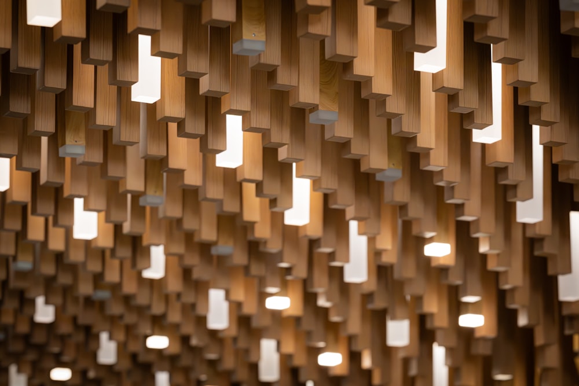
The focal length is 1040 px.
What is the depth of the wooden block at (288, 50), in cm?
321.3
